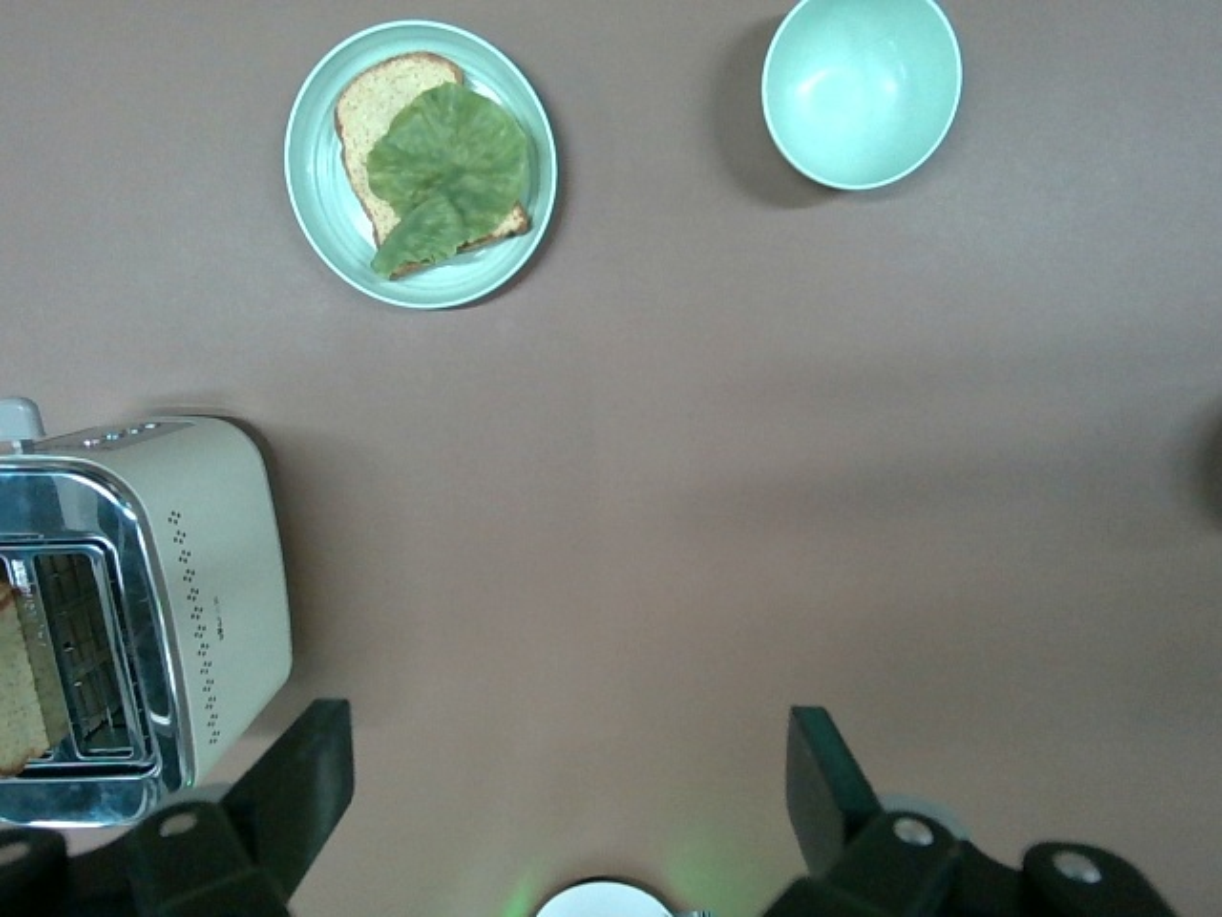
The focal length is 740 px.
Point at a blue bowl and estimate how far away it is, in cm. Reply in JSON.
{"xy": [863, 75], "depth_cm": 53.6}
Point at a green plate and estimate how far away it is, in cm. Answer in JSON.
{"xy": [329, 211], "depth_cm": 55.7}
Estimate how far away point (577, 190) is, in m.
0.566
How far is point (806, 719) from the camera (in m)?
0.141
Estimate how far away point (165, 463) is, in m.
0.484
